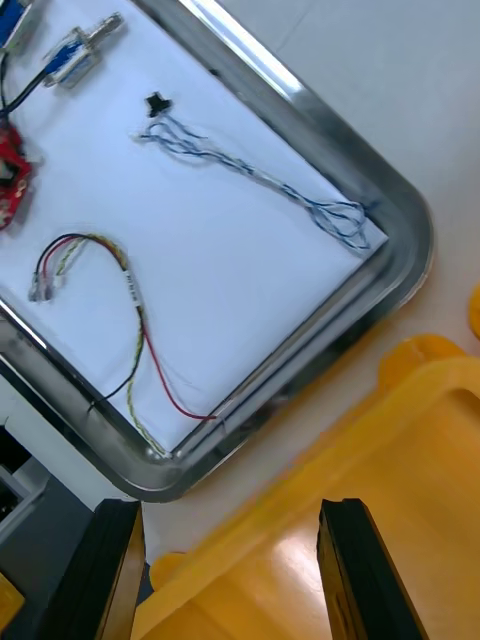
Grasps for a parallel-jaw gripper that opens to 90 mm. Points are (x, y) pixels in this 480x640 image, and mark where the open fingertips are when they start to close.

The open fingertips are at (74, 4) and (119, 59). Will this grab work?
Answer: No

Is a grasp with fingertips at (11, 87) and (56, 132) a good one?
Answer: No

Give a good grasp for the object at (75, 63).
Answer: [[50, 38], [90, 89]]

